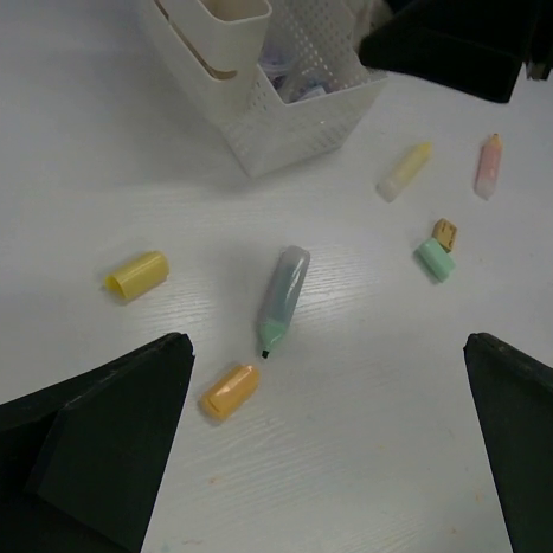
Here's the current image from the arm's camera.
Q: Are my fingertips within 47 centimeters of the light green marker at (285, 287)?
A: Yes.
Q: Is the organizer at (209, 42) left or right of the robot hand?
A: Left, I think.
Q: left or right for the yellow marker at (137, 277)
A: The answer is left.
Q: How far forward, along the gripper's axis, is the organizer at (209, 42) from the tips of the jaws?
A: Something like 23.9 centimeters.
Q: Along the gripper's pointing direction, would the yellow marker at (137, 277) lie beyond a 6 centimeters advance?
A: Yes.
